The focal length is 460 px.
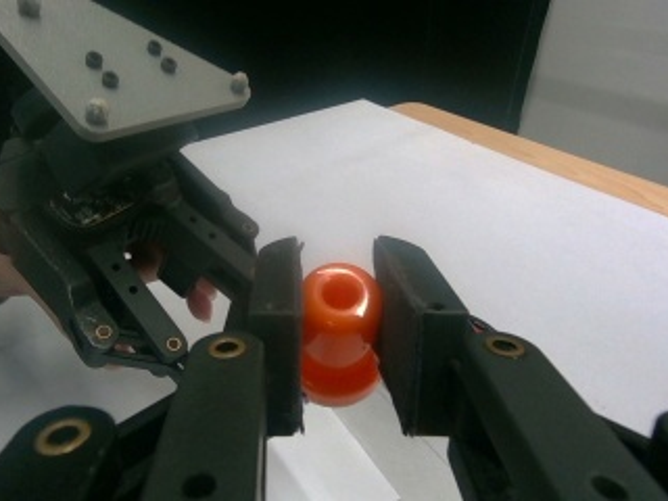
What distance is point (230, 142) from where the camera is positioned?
52.5 cm

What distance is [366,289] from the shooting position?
0.10m

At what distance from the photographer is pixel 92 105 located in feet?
0.36

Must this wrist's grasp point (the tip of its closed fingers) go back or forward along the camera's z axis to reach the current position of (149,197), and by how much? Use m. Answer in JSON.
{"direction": "forward", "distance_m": 0.053}

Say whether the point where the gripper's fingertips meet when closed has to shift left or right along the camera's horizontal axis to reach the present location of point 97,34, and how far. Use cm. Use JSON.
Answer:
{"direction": "left", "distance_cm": 6.7}

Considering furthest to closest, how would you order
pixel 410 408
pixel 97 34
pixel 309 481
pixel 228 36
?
pixel 228 36 → pixel 309 481 → pixel 97 34 → pixel 410 408

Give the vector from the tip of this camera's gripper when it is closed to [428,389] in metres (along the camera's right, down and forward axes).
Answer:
(0.016, 0.017, -0.036)

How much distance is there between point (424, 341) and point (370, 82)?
1.12m

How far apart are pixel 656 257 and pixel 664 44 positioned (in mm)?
1370

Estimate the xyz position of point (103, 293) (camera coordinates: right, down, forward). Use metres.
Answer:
(-0.081, 0.015, 0.153)

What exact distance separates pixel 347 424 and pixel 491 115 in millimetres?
1374

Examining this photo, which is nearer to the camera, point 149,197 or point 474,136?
point 149,197

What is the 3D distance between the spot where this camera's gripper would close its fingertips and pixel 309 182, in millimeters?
341

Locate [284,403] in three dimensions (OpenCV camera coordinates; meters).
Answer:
(-0.008, 0.025, 0.075)

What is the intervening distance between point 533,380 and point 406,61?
125.9 cm

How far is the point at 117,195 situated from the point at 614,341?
0.911ft

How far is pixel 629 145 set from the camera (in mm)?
1524

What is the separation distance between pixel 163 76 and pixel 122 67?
0.039 feet

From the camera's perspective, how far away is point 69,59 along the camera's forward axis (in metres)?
0.12

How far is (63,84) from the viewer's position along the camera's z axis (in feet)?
0.37

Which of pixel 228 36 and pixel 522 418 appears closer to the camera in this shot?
pixel 522 418

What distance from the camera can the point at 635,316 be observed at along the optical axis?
0.29 meters

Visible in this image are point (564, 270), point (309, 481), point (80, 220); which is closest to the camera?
point (80, 220)

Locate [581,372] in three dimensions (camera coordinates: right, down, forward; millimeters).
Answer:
(134, 67, 258)

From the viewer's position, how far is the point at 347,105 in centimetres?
61.7

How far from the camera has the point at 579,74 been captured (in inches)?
60.25

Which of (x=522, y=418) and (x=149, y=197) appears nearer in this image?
(x=522, y=418)
